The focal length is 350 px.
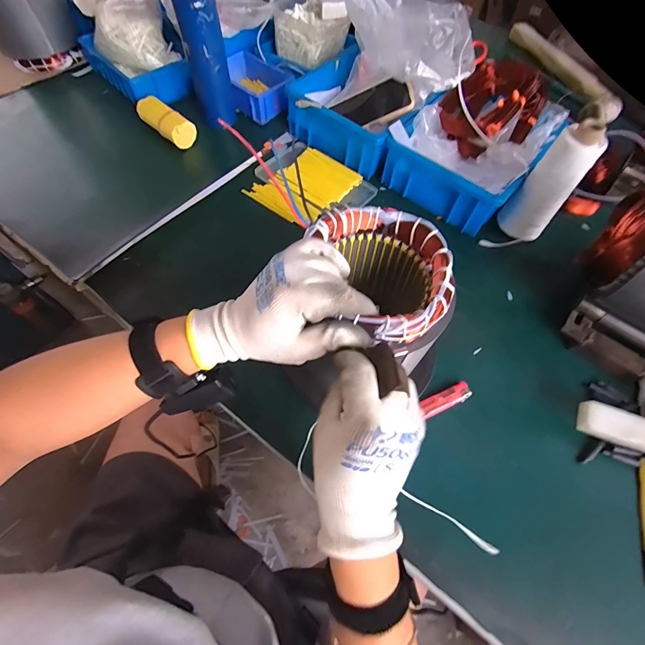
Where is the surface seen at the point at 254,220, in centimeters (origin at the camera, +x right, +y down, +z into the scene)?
(-11.3, -17.0, 57.5)

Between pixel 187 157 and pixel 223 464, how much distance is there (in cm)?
87.9

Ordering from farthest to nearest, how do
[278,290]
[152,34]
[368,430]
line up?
[152,34] → [278,290] → [368,430]

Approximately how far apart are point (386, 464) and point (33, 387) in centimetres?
27.5

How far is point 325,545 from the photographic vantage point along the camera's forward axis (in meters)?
0.234

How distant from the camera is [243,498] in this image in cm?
103.9

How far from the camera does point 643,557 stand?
1.211 feet

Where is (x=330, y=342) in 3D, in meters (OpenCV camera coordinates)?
(0.006, 0.015, 0.266)

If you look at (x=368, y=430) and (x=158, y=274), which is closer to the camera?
(x=368, y=430)

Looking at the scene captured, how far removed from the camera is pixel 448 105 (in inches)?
23.73

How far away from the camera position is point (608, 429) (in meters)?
0.378

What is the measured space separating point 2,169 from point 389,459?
80.4cm

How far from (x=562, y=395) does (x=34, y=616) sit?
1.745 feet

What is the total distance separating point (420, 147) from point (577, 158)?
221 mm

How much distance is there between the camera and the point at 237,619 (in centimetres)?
36.9

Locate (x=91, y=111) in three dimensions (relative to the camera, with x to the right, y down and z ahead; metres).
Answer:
(-0.438, -0.399, 0.655)

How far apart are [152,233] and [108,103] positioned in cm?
35.6

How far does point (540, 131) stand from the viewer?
0.535 meters

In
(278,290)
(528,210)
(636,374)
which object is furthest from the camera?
(528,210)

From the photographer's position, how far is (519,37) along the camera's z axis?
0.916 metres

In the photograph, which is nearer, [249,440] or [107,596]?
[107,596]

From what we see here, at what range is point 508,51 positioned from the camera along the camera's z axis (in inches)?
37.91

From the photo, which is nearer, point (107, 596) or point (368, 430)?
point (368, 430)
